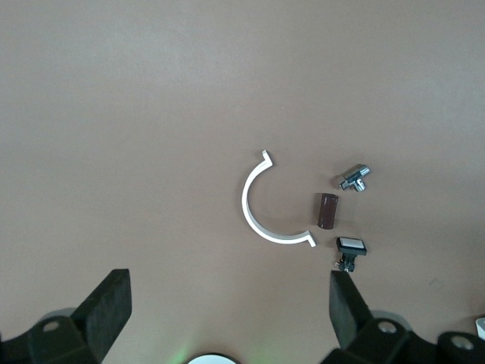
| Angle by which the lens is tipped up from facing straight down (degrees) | 14° |
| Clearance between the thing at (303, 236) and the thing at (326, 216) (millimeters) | 19 mm |
